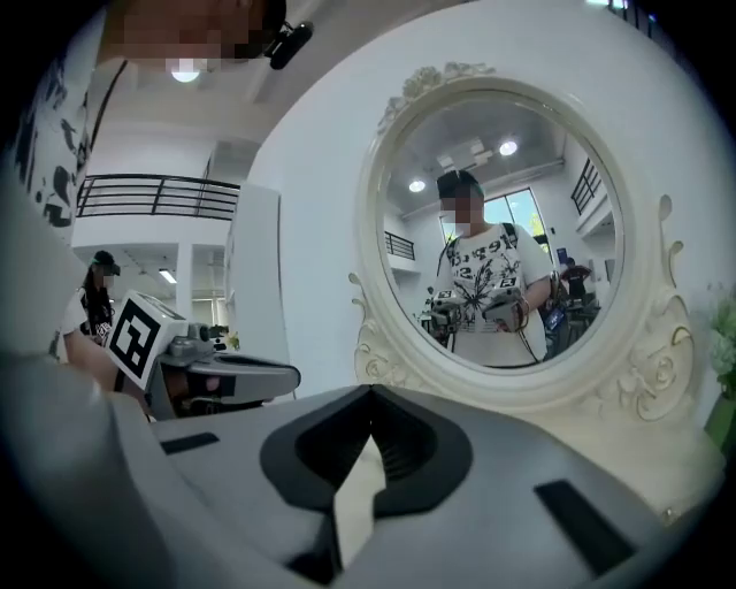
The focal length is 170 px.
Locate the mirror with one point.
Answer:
(507, 231)

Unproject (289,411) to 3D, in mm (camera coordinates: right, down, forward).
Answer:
(-34, 48, 62)

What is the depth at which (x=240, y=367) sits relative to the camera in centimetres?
13.4

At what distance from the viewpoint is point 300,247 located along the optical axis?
0.742 metres

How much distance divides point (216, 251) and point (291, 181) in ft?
8.981

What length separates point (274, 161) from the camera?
1.167 m

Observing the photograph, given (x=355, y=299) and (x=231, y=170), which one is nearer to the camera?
(x=355, y=299)

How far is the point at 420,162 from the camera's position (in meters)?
0.323

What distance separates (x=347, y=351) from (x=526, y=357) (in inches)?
17.94

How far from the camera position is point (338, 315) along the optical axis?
1.814ft

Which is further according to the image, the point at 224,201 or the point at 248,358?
the point at 224,201

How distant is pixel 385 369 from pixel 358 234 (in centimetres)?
31.4

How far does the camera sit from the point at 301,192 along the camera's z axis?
2.376 feet

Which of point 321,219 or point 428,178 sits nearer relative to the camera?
point 428,178

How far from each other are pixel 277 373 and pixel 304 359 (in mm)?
709

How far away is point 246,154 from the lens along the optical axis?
113.80 inches

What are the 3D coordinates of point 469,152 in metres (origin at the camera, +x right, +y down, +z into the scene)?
(0.193, -0.280, 0.254)

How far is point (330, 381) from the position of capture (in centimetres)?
61.7
